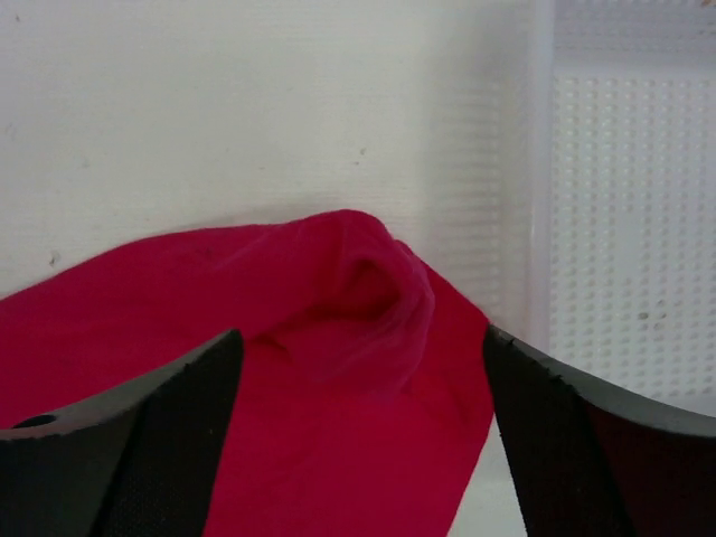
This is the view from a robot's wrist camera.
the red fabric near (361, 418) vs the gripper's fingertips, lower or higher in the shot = lower
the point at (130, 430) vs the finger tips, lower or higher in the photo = lower
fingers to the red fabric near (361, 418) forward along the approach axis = 4.5 cm
